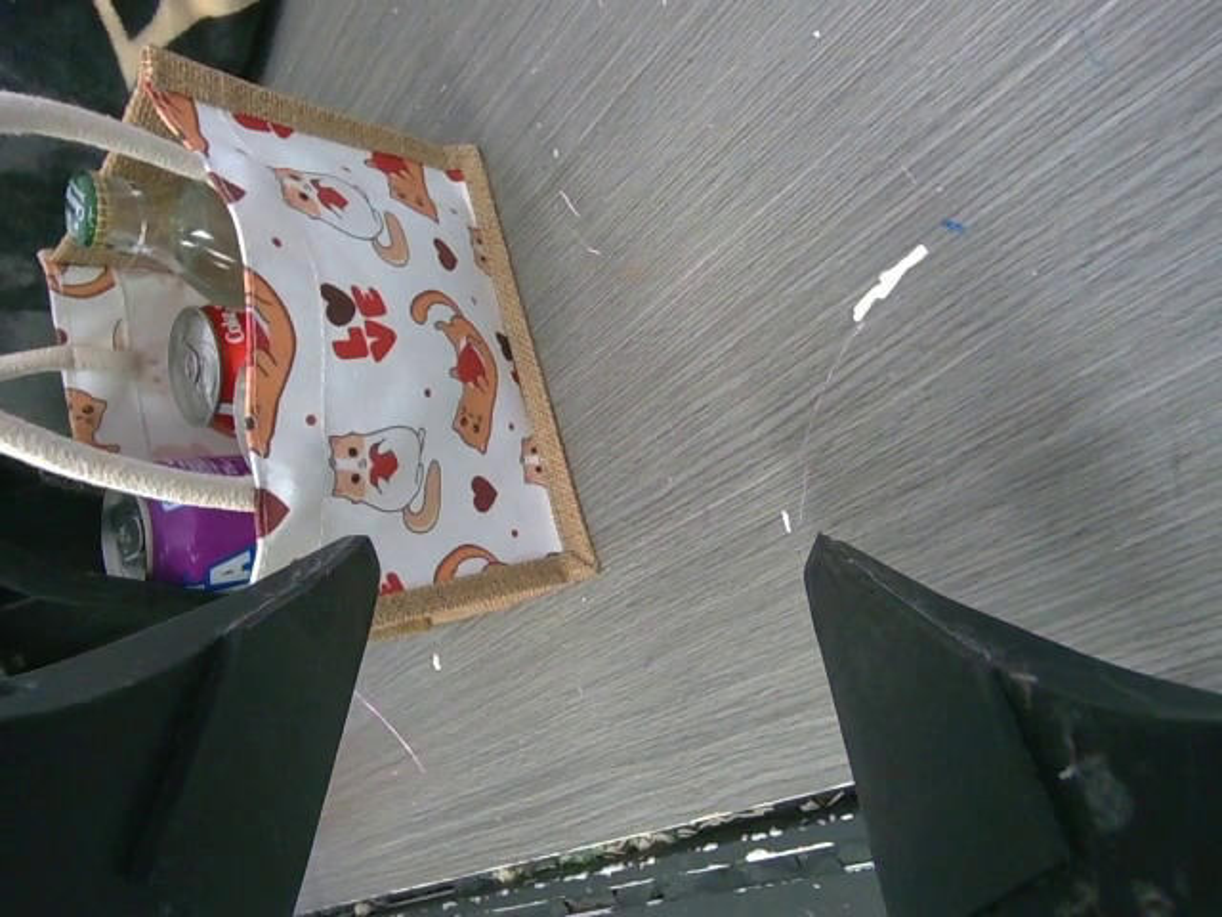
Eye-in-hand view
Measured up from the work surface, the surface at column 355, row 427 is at 108 millimeters.
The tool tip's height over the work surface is 146 millimeters.
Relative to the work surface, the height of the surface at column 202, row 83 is 131 millimeters.
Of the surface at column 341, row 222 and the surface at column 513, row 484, the surface at column 513, row 484 is lower.
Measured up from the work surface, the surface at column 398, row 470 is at 91 millimeters.
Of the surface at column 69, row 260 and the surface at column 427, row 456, the surface at column 69, row 260 is higher.
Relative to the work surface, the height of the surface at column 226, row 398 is 109 millimeters.
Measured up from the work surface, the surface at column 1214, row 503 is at 0 millimeters.
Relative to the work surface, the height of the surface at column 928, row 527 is 0 millimeters.
